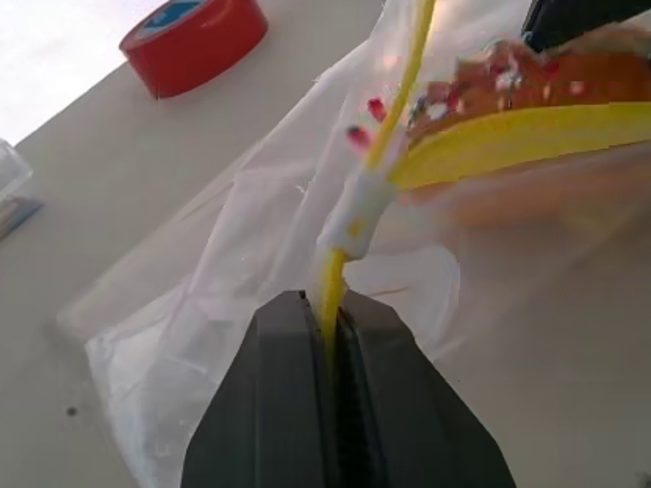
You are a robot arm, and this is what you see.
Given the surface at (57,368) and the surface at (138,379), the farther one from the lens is the surface at (57,368).
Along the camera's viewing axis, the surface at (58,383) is 26 centimetres out.
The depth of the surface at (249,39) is 51 centimetres.
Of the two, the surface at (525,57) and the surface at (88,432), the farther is the surface at (88,432).
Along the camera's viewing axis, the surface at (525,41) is 18 centimetres out.
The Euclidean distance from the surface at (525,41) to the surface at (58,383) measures 22 centimetres.
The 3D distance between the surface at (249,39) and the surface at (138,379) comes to 36 centimetres.
